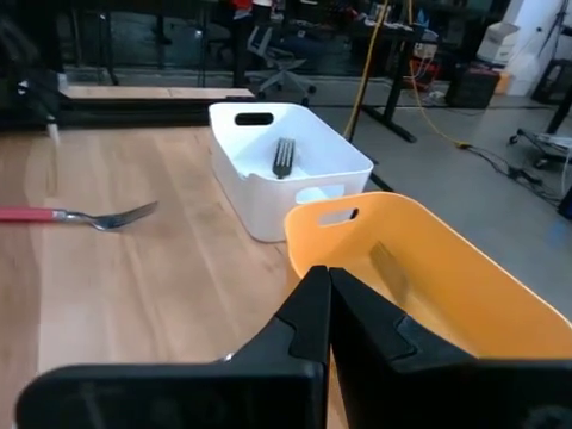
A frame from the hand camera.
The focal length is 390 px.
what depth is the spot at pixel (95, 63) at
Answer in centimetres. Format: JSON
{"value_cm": 335.4}
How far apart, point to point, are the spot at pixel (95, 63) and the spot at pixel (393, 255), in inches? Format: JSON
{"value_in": 145.6}
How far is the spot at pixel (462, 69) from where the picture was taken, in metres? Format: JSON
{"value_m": 3.908}
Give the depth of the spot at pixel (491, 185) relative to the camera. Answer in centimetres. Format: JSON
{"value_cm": 267.4}
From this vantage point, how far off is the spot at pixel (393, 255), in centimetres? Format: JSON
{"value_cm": 38.2}
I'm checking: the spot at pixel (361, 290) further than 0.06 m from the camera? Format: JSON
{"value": true}
